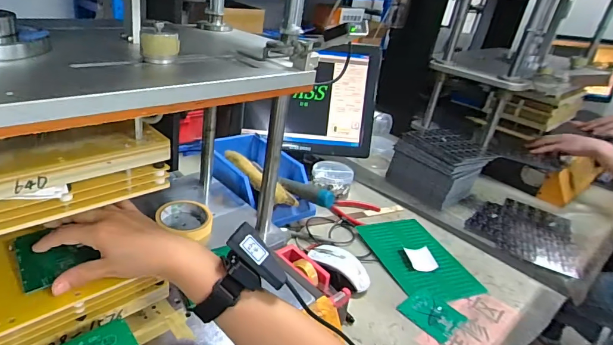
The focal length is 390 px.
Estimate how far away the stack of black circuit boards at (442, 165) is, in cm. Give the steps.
Opposite edges: (396, 142), (472, 187)
Physical span: about 22.9 cm
Span in the image = sqrt((472 - 396)^2 + (187 - 142)^2) = 88 px
Depth = focal length * physical span / span in the image = 390 * 22.9 / 88 = 101.5 cm
